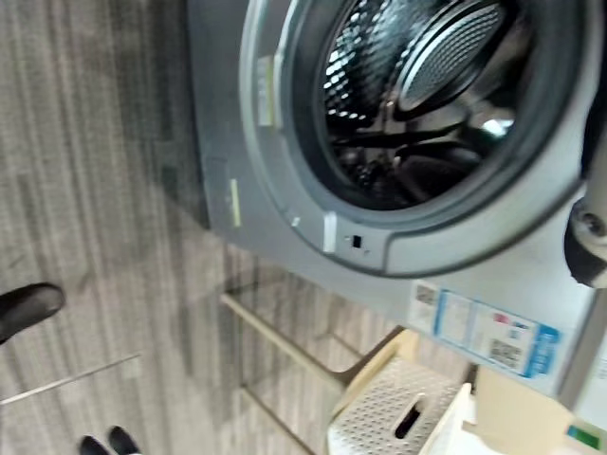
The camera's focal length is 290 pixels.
<question>How far away from the viewer does pixel (435, 219) sit?</question>
<answer>About 0.35 meters</answer>
<question>Work out how far pixel (435, 219) is from pixel (508, 169).</question>
<answer>About 0.09 meters</answer>
<question>camera to pixel (131, 160) distance pls</question>
<answer>About 0.61 meters</answer>
<question>Tell me if pixel (508, 169) is nearer to the camera than 0.7 meters. Return a boolean.</question>
<answer>True</answer>
<question>Depth-wise, pixel (305, 80) or pixel (405, 297): which comes first?</question>
<answer>Pixel (405, 297)</answer>
